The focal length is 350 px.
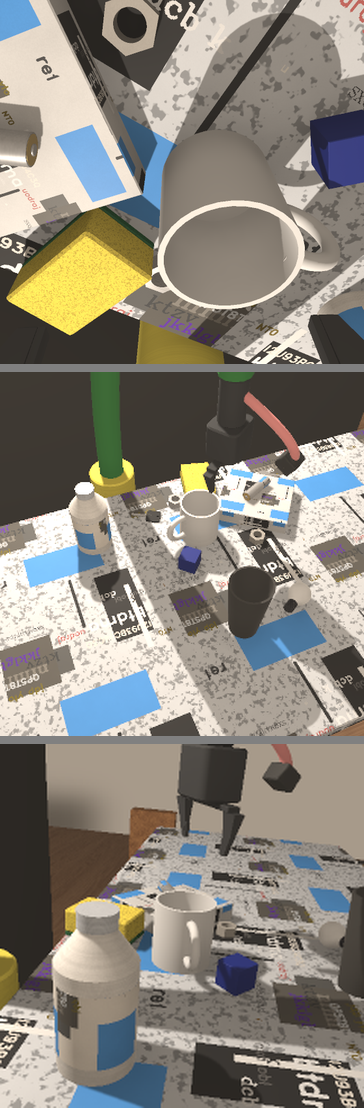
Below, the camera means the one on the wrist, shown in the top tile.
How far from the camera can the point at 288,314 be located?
1.016 ft

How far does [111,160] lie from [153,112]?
0.130 ft

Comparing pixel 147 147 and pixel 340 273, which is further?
pixel 340 273

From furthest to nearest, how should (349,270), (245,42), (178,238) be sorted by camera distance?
1. (349,270)
2. (178,238)
3. (245,42)

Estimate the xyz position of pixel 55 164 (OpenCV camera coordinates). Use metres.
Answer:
(-0.070, -0.010, 0.196)

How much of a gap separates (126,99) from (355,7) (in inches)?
5.16

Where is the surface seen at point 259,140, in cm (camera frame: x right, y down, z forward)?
(4.9, -2.6, 22.1)

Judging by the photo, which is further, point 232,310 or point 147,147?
point 232,310

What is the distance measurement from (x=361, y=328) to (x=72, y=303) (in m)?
0.215

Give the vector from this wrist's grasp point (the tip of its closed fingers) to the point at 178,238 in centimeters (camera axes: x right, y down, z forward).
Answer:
(-0.1, -0.8, 10.9)

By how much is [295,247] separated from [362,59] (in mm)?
113

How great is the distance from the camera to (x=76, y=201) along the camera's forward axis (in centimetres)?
20.9

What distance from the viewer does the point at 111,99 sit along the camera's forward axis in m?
0.204

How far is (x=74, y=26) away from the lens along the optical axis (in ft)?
0.580

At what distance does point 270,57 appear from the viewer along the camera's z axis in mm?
195

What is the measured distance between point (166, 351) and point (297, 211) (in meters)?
0.195

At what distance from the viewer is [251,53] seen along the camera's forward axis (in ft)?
0.635

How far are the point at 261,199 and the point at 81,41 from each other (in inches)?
4.71

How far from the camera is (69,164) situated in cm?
19.6

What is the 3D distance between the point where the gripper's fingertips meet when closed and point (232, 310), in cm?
21.6

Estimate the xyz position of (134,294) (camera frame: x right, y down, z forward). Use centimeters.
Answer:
(-4.0, 9.3, 29.3)

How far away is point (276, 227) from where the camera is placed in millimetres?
204

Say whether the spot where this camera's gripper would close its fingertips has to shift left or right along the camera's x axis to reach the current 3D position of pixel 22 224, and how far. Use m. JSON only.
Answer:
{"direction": "left", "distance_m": 0.097}

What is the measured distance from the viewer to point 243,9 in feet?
0.597

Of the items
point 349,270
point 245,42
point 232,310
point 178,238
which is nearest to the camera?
point 245,42

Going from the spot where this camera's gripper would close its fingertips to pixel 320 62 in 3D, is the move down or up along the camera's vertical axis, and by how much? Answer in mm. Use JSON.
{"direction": "up", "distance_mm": 110}
